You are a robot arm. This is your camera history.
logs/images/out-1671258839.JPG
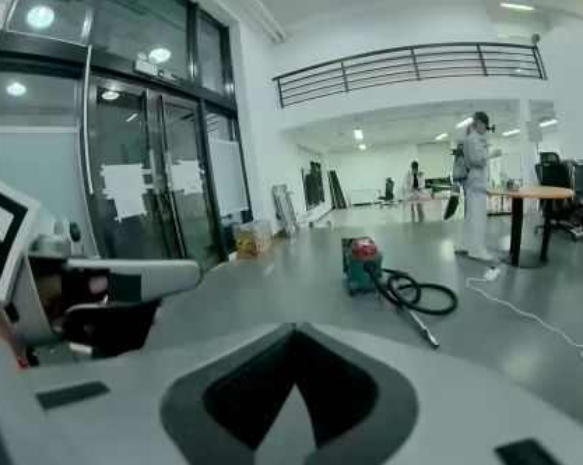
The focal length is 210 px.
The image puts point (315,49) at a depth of 3.85 m.
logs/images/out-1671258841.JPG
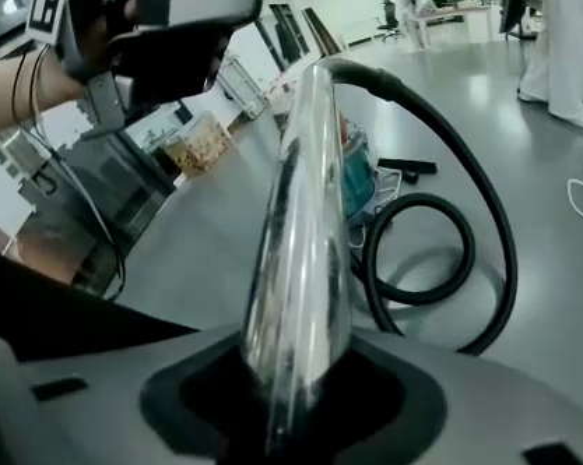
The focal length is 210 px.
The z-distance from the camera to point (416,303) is 0.52 m.
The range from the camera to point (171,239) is 1.55 m.
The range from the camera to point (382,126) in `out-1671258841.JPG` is 1.18 m.
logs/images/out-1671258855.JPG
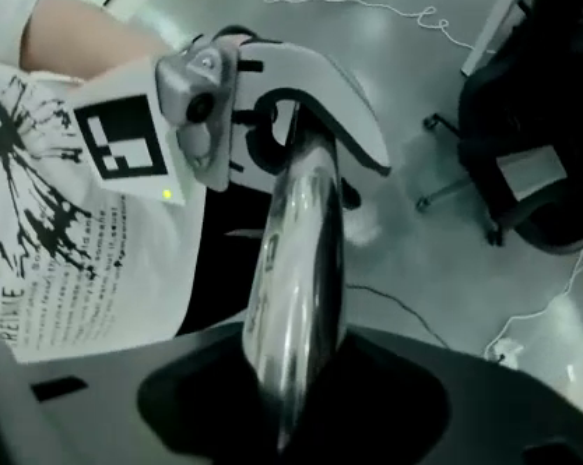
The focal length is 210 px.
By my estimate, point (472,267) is 0.79 m from the camera.
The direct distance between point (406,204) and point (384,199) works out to 0.10 m.
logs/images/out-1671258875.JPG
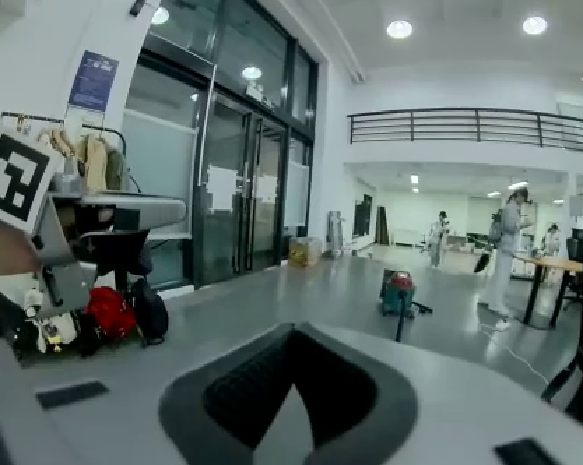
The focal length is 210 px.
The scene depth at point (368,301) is 2.49 m.
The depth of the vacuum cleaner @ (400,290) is 2.03 m.
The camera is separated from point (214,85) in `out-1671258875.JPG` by 2.22 m.
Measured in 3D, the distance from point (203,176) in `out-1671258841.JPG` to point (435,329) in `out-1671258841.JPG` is 2.28 m.
